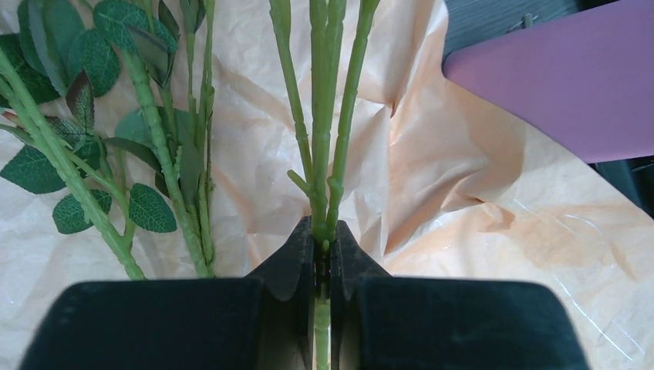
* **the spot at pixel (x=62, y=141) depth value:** 0.13 meters
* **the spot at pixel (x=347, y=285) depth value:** 0.08 meters
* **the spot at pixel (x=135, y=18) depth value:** 0.13 meters
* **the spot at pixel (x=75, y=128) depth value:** 0.15 meters
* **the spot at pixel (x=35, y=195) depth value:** 0.15 meters
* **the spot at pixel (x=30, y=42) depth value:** 0.13 meters
